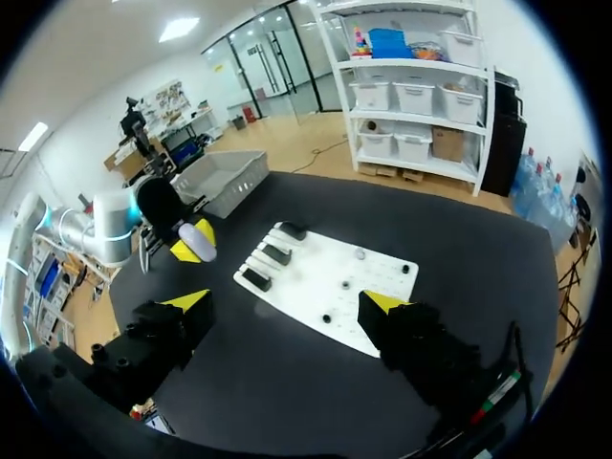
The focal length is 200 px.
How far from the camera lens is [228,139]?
12.540ft

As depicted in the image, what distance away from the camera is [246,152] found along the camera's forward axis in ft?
2.11

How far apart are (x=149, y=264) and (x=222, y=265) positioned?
0.29 meters

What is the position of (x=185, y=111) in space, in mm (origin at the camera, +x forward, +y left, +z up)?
(3424, 2345, 2419)

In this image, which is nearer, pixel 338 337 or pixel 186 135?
pixel 338 337

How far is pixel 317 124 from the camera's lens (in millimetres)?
2924

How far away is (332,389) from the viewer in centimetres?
19.8

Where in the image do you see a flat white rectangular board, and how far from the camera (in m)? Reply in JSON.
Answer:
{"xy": [316, 286], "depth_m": 0.314}

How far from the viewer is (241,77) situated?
3476mm

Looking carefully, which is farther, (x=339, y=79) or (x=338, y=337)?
(x=339, y=79)

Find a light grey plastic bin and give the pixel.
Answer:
[224,176]

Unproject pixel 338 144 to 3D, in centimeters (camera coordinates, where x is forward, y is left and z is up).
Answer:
(225.4, -54.2, 93.7)

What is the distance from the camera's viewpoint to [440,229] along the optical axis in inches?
12.26

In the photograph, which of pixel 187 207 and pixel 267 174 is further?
pixel 267 174

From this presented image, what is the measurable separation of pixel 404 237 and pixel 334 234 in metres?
0.14

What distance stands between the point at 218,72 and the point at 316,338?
16.881ft

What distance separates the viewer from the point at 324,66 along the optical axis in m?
2.69

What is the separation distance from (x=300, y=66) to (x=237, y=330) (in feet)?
12.76

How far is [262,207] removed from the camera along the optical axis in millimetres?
513
